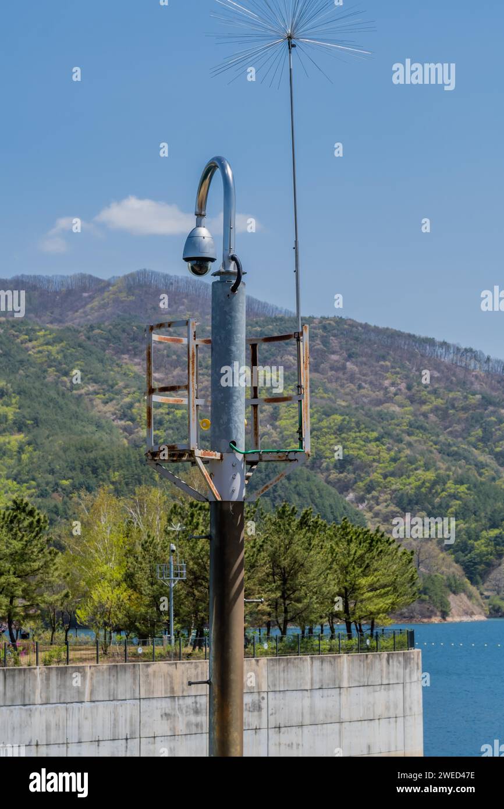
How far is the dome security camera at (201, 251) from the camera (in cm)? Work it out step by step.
Opposite edges: (199, 226), (199, 276)
Real size ≈ 38.9 cm
Size in pixels = 276 − 226 = 50 px
Focal length ≈ 1130 px
Distance = focal length × real size / size in pixels = 1130 × 38.9 / 50 = 879.1 cm
